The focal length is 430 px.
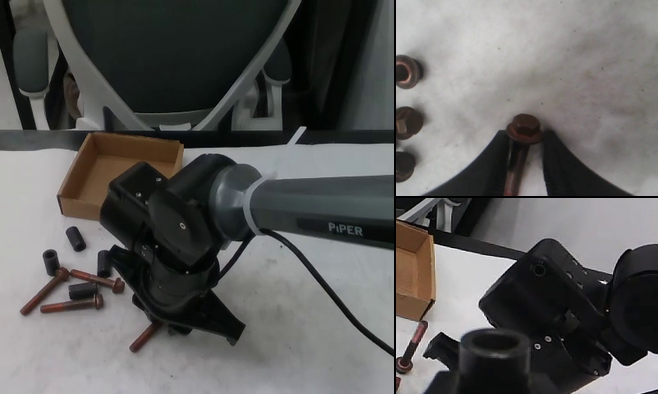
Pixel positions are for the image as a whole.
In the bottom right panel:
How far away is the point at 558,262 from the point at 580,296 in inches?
1.20

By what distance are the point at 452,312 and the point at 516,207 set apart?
106.7 centimetres

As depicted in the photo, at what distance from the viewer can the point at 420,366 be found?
47.3 centimetres

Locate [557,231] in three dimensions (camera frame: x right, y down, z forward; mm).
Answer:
(94, -204, 1353)

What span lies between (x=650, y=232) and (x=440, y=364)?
0.72 metres

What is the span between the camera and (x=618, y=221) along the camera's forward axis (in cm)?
113.6

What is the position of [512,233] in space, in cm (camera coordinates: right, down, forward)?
(-5.5, -23.2, 158.3)

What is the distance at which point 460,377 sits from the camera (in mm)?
109

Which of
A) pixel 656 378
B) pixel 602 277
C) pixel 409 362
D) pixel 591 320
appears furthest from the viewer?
pixel 602 277

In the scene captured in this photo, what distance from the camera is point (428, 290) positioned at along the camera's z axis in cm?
53.0

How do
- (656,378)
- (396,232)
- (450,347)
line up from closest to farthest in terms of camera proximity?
(450,347) → (396,232) → (656,378)

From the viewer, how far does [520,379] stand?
0.353 ft

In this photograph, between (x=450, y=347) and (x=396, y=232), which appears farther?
(x=396, y=232)

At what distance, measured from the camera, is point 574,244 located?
1.28m

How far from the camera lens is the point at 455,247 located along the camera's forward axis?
717 millimetres

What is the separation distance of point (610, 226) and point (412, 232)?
26.79 inches

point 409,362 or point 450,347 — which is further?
point 409,362

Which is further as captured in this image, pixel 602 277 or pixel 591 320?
pixel 602 277

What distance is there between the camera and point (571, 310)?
320mm

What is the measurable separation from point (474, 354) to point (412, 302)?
1.358 feet

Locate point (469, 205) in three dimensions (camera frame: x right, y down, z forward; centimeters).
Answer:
(-24.2, -38.7, 179.4)

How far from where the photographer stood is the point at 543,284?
0.32m

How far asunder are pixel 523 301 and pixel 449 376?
0.21 m
